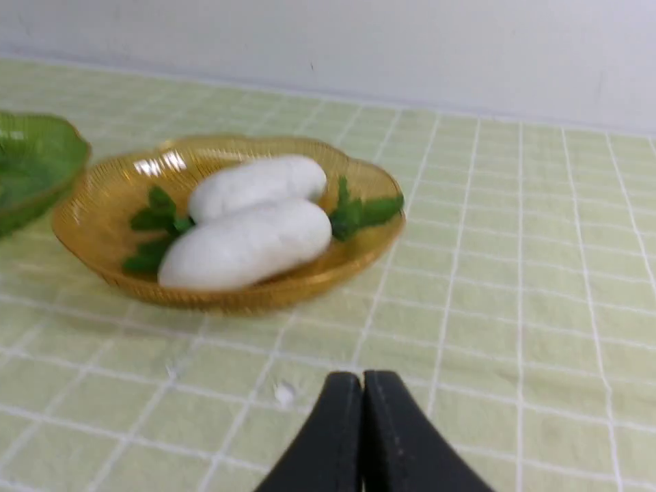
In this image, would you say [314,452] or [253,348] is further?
[253,348]

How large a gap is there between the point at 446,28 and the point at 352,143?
186mm

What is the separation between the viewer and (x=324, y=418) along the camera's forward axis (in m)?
0.10

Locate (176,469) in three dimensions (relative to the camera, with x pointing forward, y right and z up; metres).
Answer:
(0.302, -0.073, -0.109)

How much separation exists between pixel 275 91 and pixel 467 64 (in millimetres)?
245

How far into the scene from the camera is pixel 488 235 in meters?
0.51

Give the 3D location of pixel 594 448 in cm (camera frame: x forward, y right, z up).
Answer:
(32.1, 14.0, -10.6)

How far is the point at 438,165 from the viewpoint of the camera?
632 millimetres

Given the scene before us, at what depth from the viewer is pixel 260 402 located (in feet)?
1.12

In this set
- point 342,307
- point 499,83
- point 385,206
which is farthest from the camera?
point 499,83

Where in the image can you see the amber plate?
(97,226)

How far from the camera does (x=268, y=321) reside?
0.40 metres

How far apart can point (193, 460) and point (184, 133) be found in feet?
1.46

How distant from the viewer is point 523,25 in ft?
2.29

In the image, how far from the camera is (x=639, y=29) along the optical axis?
2.196 ft

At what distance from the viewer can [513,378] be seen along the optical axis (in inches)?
14.34

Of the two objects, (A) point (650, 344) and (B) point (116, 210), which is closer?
(A) point (650, 344)

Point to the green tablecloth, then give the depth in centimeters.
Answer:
[576, 274], 46.6 centimeters

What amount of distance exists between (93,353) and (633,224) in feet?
1.46
